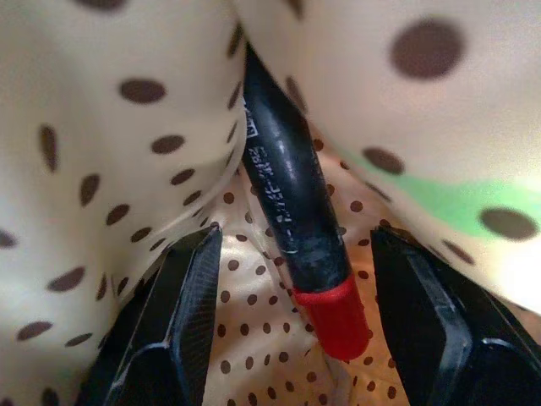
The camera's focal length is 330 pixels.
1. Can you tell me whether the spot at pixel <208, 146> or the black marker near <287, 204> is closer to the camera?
the spot at pixel <208, 146>
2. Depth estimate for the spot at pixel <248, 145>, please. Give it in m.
0.087 metres
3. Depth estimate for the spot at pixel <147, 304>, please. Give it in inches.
2.6 inches
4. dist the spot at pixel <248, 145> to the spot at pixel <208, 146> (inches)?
0.7 inches
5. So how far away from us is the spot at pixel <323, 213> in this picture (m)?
0.098 metres
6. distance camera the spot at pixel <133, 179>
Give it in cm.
6.4 centimetres
